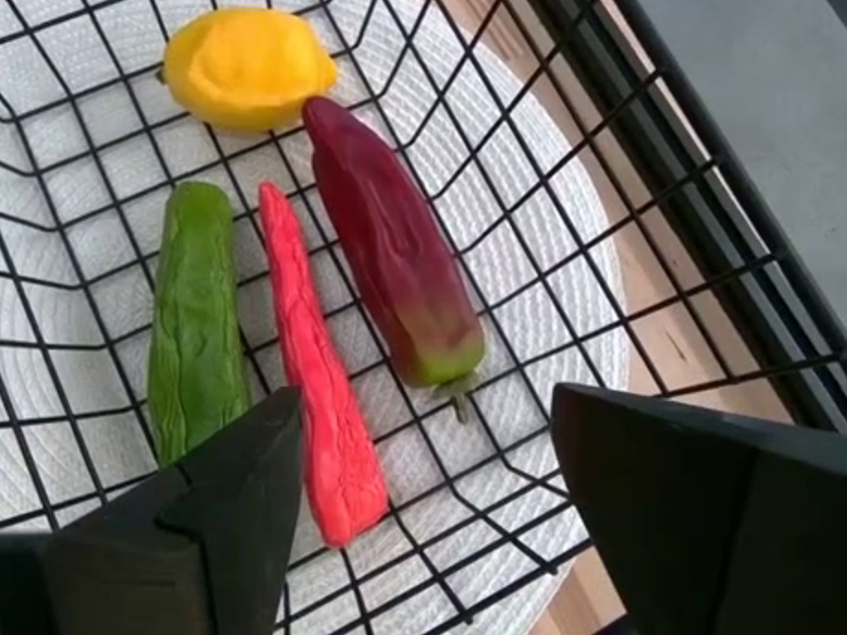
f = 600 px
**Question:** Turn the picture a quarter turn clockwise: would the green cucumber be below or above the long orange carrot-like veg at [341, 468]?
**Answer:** above

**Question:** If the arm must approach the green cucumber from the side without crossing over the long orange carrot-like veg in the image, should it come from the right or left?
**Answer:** left

